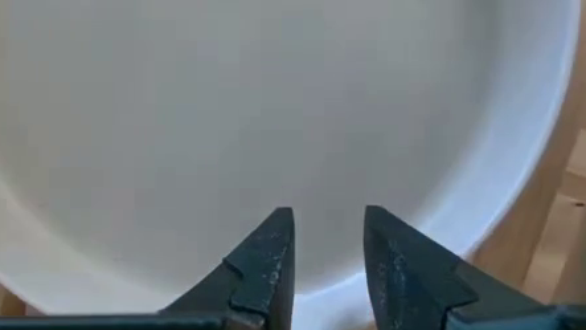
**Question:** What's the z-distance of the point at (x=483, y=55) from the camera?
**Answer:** 0.121 m

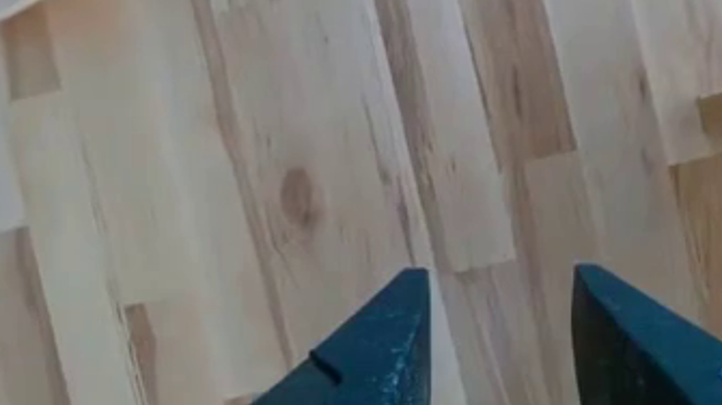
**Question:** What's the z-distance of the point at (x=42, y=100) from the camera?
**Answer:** 0.413 m

